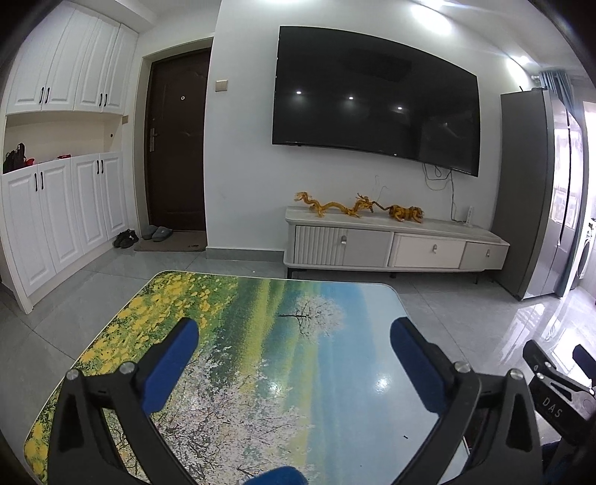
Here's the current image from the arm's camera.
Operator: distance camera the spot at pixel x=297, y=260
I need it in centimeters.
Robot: approximately 133.3 cm
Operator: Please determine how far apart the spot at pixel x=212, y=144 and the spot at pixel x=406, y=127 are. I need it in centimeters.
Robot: approximately 130.5 cm
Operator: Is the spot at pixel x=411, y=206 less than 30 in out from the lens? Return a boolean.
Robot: false
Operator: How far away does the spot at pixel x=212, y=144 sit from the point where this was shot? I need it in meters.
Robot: approximately 1.364 m
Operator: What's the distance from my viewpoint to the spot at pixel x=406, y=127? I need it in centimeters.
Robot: approximately 122.0 cm
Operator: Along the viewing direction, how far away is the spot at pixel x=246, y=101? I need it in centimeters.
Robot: approximately 124.5 cm
